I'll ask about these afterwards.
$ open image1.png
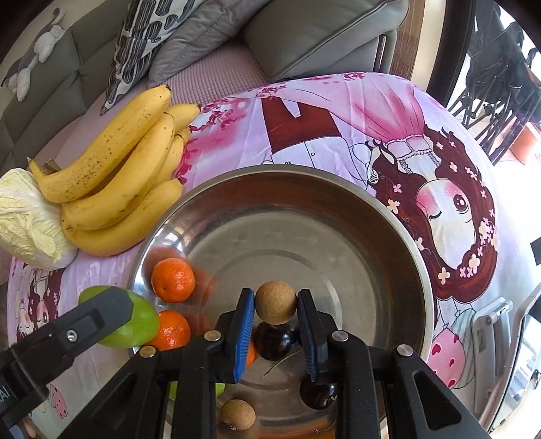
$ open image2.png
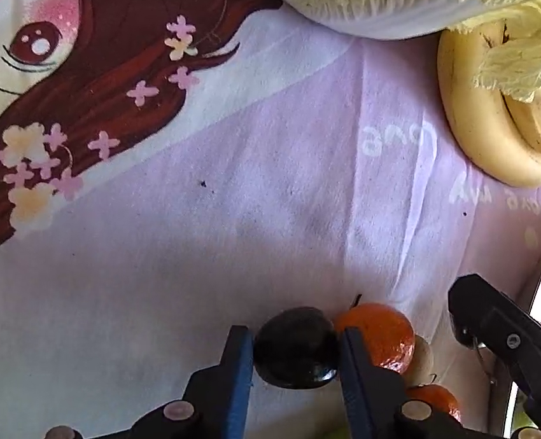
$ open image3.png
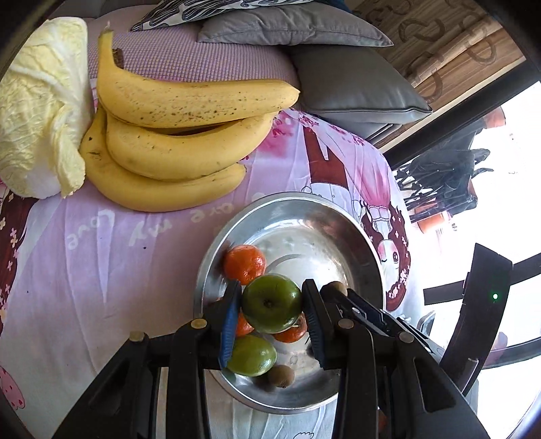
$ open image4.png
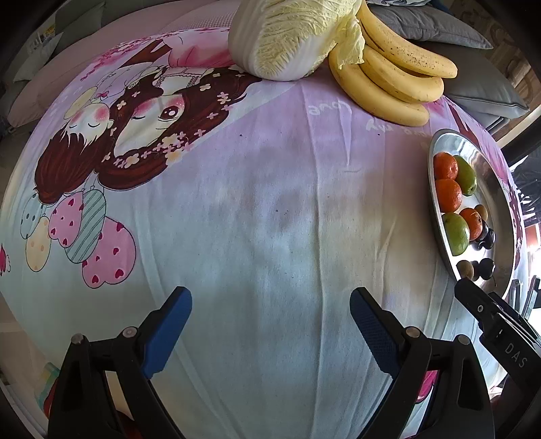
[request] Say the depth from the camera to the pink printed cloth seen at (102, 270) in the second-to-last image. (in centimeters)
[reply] 13.6 cm
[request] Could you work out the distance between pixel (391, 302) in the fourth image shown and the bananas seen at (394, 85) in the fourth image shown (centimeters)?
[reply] 22.6 cm
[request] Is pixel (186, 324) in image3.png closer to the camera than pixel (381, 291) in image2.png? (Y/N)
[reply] Y
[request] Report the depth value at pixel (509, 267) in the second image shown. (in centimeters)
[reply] 21.8 cm
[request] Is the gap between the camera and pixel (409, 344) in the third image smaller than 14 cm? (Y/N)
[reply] Y
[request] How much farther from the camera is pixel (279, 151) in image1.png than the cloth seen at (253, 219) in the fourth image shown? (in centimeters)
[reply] 7.0 cm
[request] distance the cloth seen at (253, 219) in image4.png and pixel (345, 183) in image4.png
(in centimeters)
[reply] 8.6 cm
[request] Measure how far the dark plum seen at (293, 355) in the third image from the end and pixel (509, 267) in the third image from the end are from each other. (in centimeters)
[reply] 17.7 cm
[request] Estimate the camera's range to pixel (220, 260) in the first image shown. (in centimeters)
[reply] 18.1 cm
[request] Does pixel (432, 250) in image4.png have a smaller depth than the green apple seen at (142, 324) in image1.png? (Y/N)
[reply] N
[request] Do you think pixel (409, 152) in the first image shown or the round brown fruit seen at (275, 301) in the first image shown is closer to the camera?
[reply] the round brown fruit seen at (275, 301) in the first image shown
